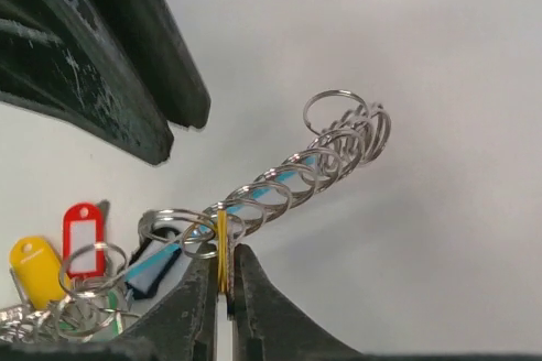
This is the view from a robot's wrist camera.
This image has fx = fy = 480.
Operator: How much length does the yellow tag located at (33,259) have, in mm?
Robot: 40 millimeters
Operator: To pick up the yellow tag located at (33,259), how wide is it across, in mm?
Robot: 23 millimeters
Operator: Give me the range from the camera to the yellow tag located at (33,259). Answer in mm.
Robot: 257 millimeters
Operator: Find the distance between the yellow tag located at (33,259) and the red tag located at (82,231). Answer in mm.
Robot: 29 millimeters
